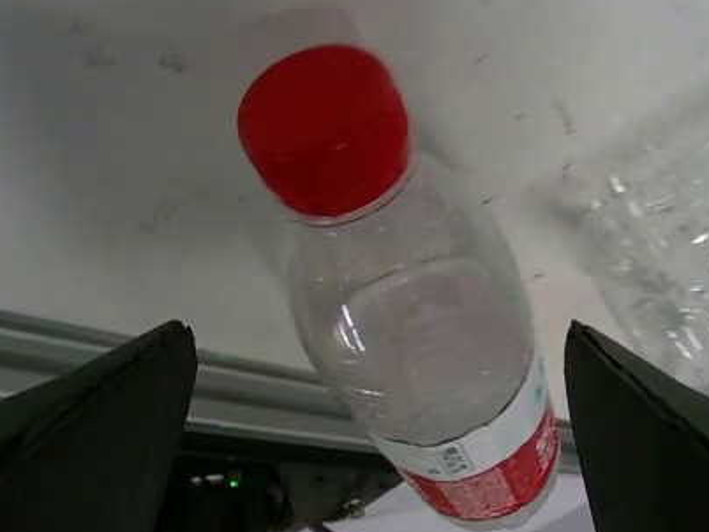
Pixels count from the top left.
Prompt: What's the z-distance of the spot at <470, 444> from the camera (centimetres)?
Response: 20.0 cm

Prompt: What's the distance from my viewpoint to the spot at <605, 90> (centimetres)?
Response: 18.3 cm

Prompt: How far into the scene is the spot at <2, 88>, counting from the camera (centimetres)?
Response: 15.5 cm

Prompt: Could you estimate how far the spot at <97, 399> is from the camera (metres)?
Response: 0.107 m

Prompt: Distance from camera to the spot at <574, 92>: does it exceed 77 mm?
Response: yes

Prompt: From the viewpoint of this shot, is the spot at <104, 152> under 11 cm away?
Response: no

